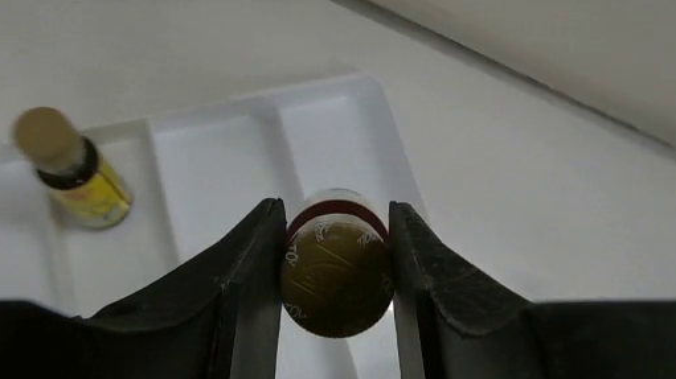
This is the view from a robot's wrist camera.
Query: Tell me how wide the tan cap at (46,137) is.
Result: 4 cm.
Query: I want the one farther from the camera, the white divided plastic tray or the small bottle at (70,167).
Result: The white divided plastic tray.
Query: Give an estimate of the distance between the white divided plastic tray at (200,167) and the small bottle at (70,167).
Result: 15 cm.
